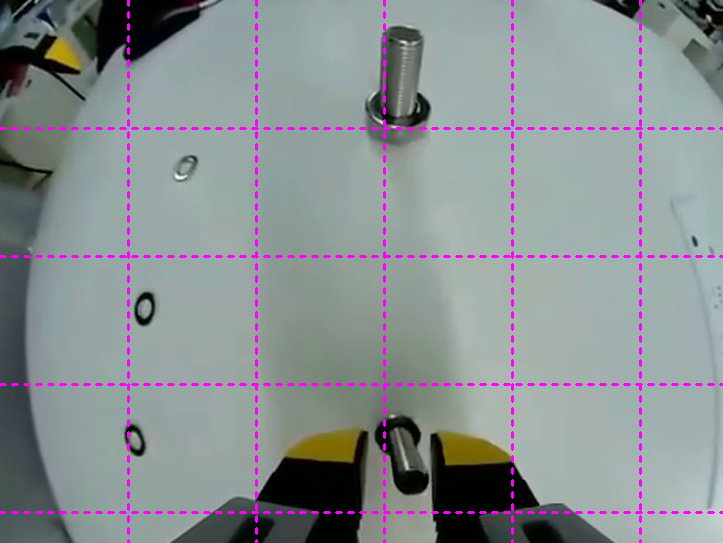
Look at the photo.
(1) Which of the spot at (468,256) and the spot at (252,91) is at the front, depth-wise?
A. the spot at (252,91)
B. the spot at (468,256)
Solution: B
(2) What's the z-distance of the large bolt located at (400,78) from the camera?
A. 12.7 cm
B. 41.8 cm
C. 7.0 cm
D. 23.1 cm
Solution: A
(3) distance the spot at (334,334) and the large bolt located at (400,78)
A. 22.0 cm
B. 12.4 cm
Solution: B
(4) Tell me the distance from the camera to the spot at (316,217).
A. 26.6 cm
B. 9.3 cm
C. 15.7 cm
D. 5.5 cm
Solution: C
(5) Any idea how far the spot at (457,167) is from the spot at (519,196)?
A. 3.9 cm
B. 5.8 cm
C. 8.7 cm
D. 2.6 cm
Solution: A
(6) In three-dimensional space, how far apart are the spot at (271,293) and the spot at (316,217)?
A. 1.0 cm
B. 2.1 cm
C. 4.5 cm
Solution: C
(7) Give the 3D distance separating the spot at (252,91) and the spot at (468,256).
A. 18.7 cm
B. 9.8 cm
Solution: A
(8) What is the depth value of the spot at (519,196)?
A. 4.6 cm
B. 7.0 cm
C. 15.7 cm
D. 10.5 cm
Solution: C
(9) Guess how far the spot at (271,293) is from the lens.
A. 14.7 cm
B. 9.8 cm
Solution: A
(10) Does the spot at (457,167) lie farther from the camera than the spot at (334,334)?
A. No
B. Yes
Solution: B
